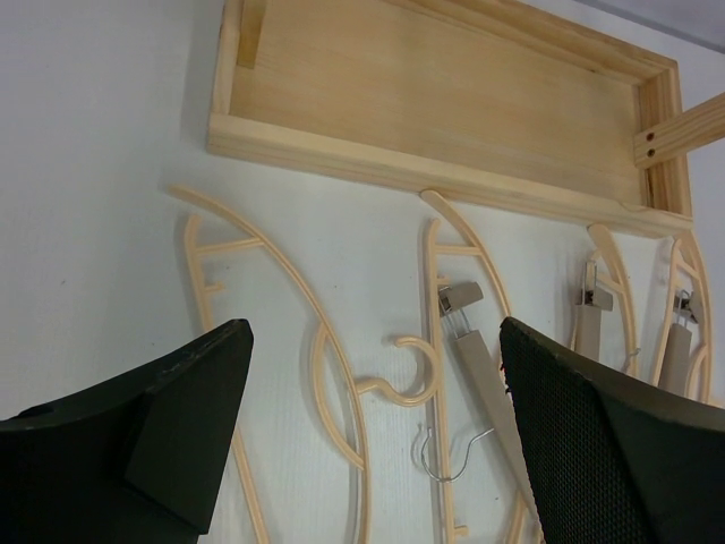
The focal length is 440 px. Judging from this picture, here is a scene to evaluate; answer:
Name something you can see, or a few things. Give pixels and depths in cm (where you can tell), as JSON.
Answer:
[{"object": "clamp bar", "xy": [482, 375], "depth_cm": 43.7}, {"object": "pale curved hanger", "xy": [317, 376]}]

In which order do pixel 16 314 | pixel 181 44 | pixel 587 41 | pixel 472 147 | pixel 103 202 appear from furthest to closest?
pixel 587 41 → pixel 472 147 → pixel 181 44 → pixel 103 202 → pixel 16 314

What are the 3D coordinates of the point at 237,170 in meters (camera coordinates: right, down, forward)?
(-0.121, -0.095, 0.408)

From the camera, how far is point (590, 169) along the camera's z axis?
559mm

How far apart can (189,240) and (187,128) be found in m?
0.106

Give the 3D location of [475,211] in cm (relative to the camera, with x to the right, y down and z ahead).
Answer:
(11.9, -6.8, 49.3)

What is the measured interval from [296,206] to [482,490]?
0.333m

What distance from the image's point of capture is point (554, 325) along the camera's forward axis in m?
0.502

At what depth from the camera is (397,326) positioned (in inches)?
17.12

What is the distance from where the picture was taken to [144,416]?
8.3 centimetres

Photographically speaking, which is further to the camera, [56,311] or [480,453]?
[480,453]

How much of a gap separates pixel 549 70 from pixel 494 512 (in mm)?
527

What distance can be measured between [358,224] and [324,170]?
62 mm

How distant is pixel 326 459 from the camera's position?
38.9 centimetres

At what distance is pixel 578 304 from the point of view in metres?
0.508

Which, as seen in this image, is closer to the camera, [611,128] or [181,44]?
[181,44]

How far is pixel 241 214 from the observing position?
1.319ft

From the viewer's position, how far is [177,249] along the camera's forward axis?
0.377 m
